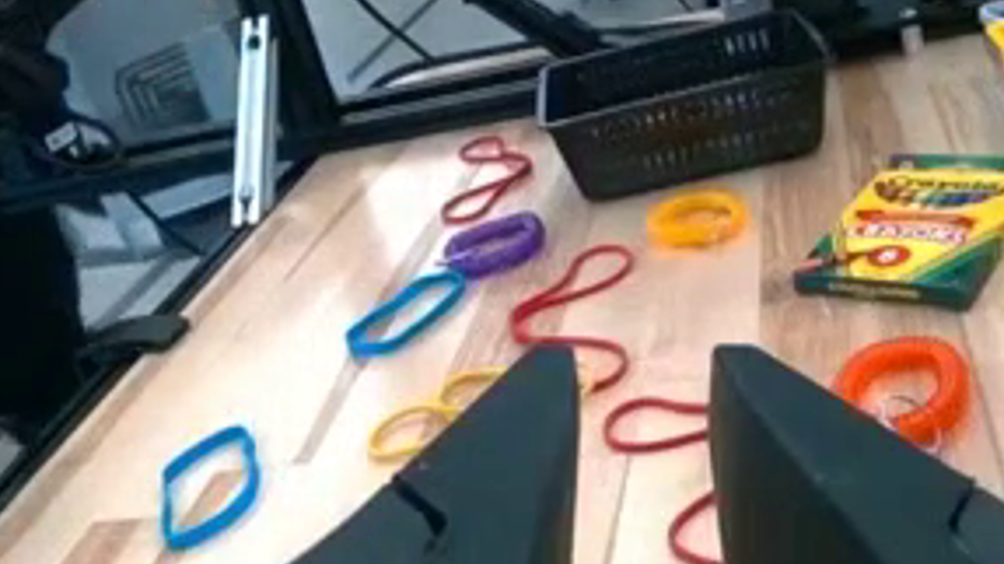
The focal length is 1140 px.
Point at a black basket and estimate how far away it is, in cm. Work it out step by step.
Position in the image: (662, 113)
Opposite edges: (555, 138), (824, 74)
Apparent size = √((824 - 555)² + (138 - 74)²) = 277 px
True size ≈ 14.0 cm
Depth = focal length × true size / apparent size = 1140 × 14.0 / 277 = 57.6 cm
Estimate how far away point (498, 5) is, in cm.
75.6
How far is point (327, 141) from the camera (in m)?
0.825
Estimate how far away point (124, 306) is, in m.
0.672
